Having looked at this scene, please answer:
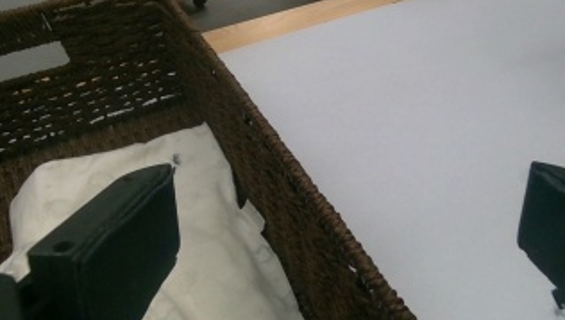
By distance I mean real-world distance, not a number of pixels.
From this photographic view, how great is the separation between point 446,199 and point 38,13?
1.108 feet

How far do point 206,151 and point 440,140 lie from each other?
20.2 cm

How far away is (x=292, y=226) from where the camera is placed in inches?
7.60

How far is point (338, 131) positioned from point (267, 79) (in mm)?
111

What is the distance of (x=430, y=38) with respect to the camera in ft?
1.49

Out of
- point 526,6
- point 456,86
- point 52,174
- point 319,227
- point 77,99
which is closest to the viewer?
point 319,227

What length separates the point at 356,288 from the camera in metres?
0.14

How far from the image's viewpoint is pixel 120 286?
7.3cm

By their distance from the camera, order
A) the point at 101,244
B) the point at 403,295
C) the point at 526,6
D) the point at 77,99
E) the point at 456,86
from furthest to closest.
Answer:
the point at 526,6 → the point at 456,86 → the point at 77,99 → the point at 403,295 → the point at 101,244

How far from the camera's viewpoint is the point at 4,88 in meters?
0.32

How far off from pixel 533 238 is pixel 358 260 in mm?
60

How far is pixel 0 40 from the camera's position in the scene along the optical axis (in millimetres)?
298

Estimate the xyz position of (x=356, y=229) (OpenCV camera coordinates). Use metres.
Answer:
(0.054, 0.051, 0.281)

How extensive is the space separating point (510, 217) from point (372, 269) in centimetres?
20.1

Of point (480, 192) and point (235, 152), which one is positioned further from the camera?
point (480, 192)

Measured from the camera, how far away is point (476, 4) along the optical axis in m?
0.51

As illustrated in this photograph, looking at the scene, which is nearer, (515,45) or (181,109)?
(181,109)

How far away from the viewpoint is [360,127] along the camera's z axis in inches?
13.96

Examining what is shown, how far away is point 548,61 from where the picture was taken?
40.5cm

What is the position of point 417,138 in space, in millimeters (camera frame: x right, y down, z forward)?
(121, -19, 339)

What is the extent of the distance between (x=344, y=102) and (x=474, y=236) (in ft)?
0.57

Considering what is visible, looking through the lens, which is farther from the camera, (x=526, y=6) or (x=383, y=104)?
(x=526, y=6)

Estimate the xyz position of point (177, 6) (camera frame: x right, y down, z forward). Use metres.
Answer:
(-0.074, -0.110, 0.281)
